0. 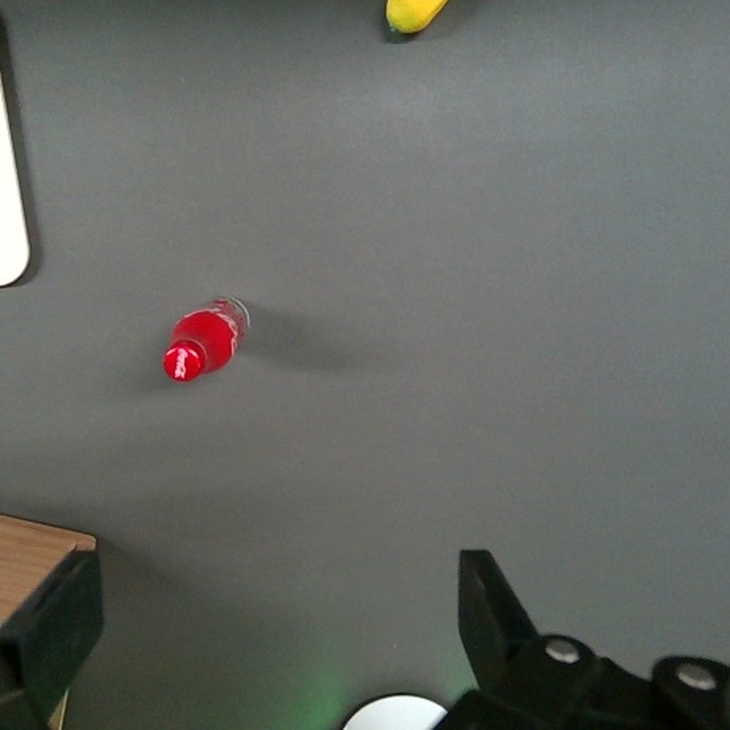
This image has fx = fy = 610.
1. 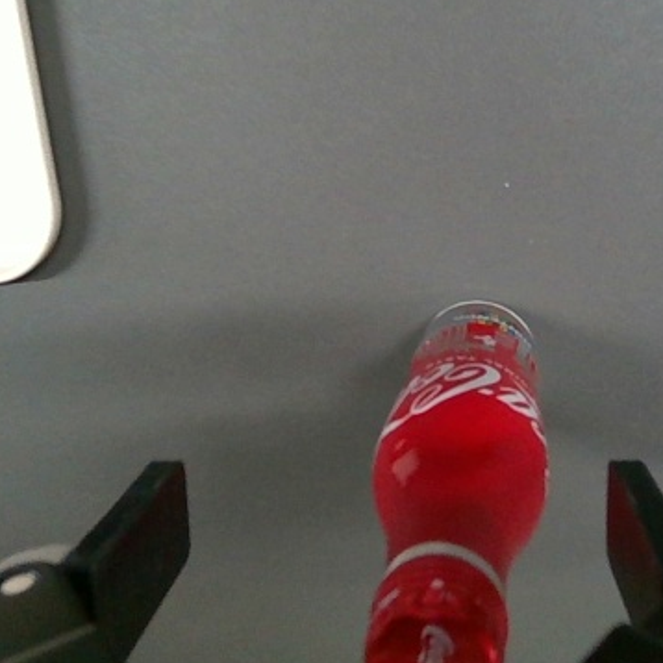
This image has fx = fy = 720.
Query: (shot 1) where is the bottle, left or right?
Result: Right.
